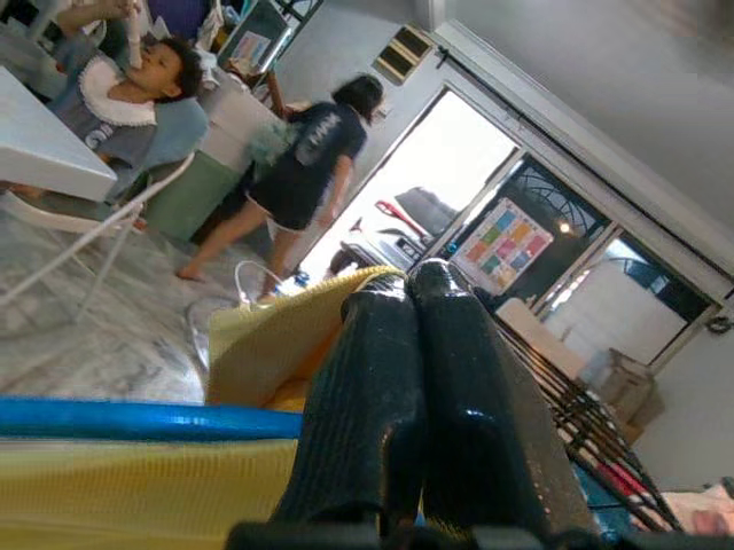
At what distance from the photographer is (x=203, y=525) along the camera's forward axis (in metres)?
0.088

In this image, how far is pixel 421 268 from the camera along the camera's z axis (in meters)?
0.091

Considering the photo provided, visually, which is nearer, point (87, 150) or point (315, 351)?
point (315, 351)

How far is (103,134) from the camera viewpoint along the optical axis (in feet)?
3.932

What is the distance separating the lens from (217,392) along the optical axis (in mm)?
122

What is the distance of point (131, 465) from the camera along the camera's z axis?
93 millimetres

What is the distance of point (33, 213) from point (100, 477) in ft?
3.820

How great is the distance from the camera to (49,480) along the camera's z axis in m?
0.096

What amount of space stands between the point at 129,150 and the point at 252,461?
1.332 metres

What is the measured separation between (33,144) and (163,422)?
0.654 m

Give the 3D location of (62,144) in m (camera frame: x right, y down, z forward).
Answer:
(-0.435, -0.180, 0.663)

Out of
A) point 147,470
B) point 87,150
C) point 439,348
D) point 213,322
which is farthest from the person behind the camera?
point 87,150

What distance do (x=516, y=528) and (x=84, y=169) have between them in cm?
75.5

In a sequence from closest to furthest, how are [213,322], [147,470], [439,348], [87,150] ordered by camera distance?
[439,348] < [147,470] < [213,322] < [87,150]

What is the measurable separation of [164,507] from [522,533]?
0.221ft

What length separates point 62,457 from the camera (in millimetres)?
97

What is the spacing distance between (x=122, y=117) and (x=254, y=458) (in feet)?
4.446

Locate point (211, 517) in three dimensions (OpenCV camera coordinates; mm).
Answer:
(-29, 47, 88)

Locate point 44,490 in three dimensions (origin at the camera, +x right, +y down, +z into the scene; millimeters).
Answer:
(-67, 46, 96)

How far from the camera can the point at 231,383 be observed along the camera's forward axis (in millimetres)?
119

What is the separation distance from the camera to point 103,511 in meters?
0.093
